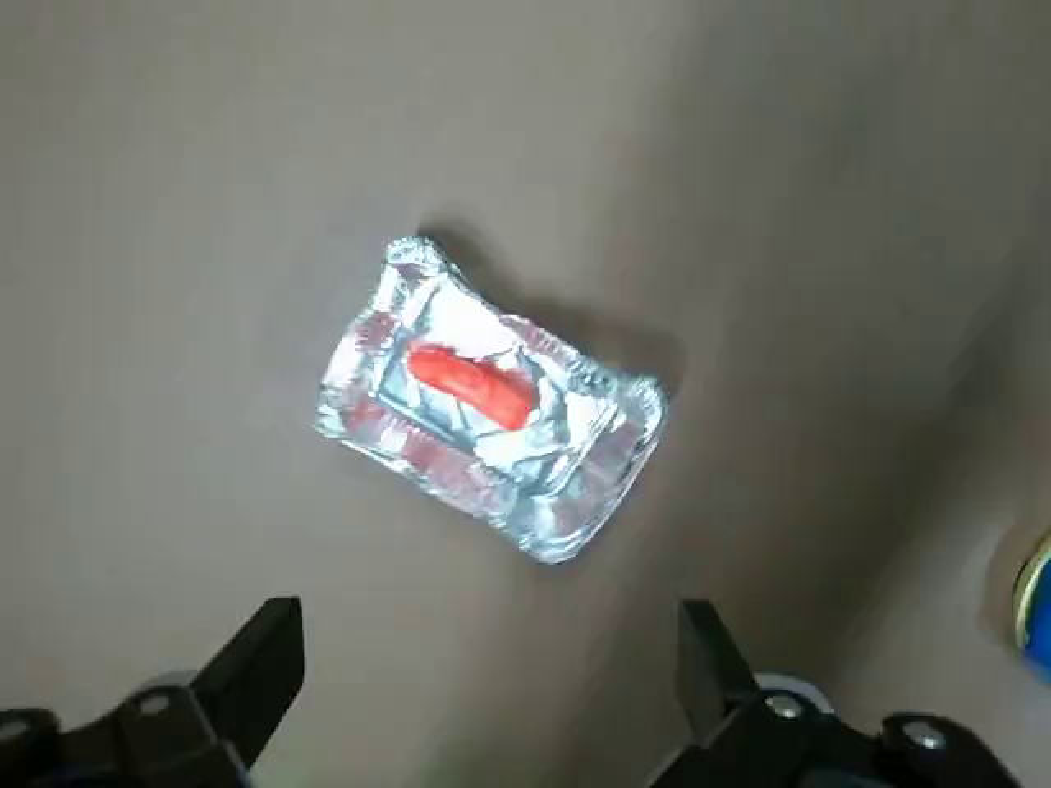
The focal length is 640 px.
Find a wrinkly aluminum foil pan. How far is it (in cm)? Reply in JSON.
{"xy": [495, 419], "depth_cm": 46.2}
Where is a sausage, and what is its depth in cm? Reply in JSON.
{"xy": [472, 383], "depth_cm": 45.3}
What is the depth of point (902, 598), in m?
0.53
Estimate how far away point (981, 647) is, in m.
0.54
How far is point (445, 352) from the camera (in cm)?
44.5
